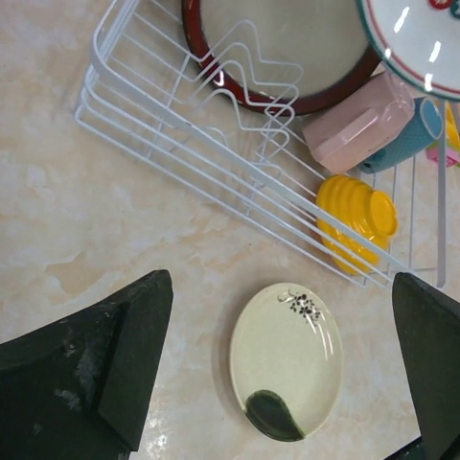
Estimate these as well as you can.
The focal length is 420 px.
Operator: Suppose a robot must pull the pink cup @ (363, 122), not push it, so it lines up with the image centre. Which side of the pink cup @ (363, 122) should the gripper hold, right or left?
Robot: Left
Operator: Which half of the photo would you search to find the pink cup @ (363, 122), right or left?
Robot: Right
